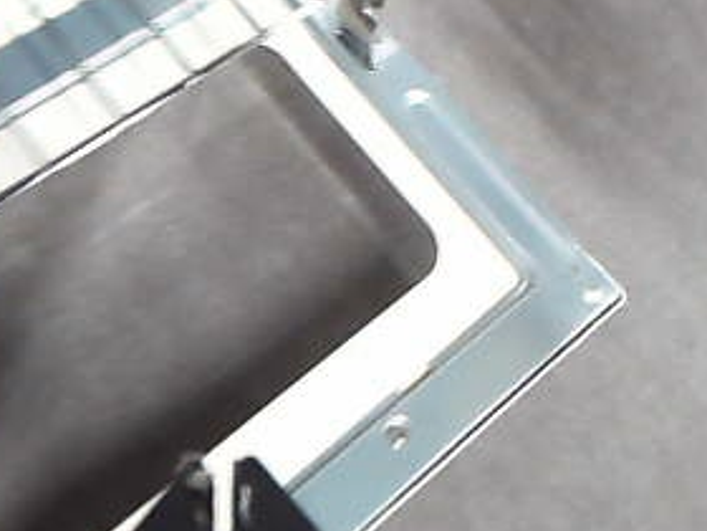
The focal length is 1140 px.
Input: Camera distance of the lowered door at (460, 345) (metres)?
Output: Around 0.326 metres.
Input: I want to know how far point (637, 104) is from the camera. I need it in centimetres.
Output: About 42.9 centimetres.
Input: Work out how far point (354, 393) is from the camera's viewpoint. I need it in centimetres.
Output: Point (354, 393) sits about 31.1 centimetres away.
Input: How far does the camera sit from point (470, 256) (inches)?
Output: It's about 13.3 inches away.
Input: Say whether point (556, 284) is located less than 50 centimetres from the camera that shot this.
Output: yes
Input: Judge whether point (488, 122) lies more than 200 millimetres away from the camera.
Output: yes
